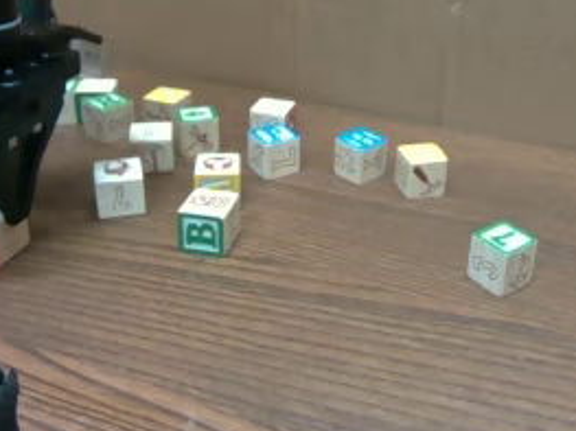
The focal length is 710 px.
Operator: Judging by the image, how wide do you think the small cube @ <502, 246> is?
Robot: Roughly 1.6 inches.
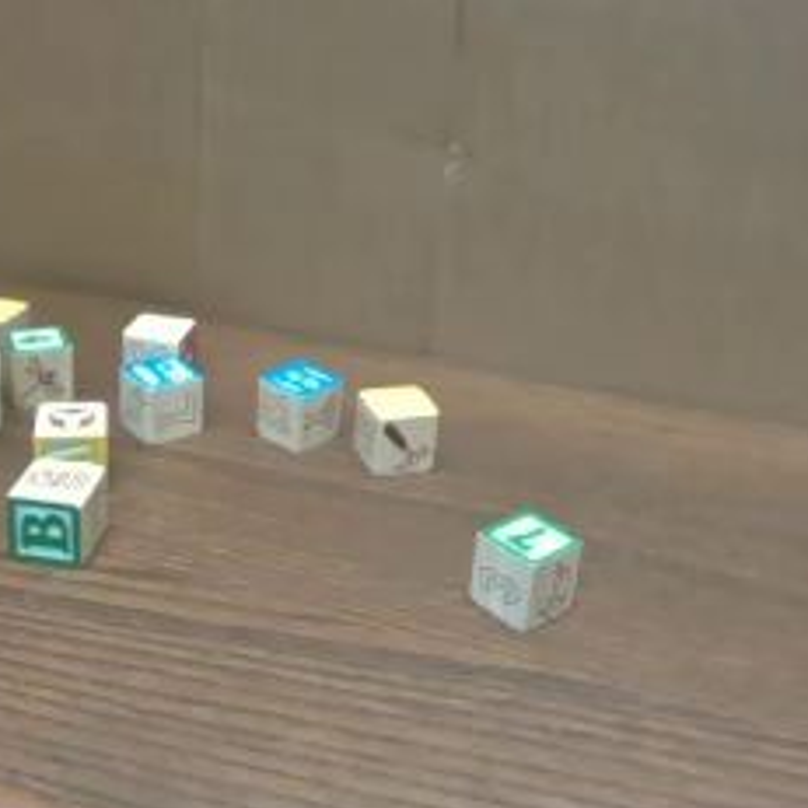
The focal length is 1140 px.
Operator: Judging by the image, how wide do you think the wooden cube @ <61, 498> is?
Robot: Roughly 1.5 inches.
